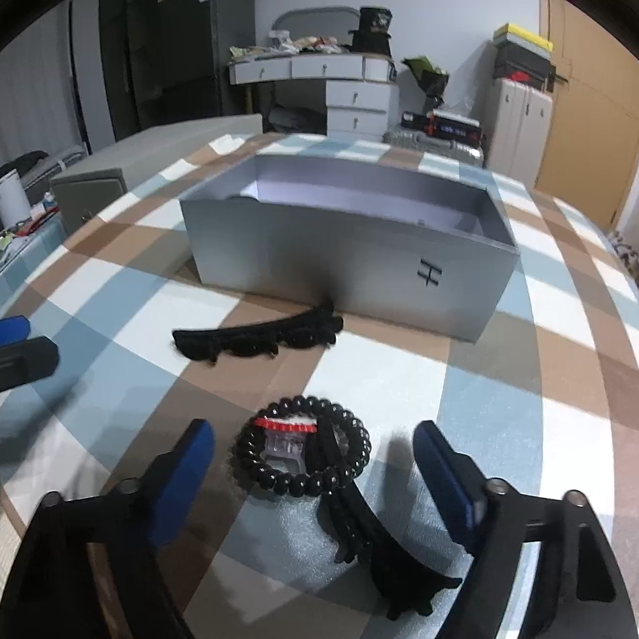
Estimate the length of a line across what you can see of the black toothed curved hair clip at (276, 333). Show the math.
Physical span ≈ 8.9 cm
Edge pixels: (179, 351), (342, 321)
Apparent span = √((342 − 179)² + (351 − 321)²) = 166 px
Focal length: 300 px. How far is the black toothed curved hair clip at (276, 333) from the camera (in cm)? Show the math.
Depth = focal length × physical span / apparent span = 300 × 8.9 / 166 = 16.1 cm
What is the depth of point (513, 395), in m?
0.14
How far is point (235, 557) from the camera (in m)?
0.09
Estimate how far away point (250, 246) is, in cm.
15.7
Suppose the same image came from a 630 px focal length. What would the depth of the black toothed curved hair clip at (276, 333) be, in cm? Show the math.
Depth = focal length × physical span / apparent span = 630 × 8.9 / 166 = 33.8 cm
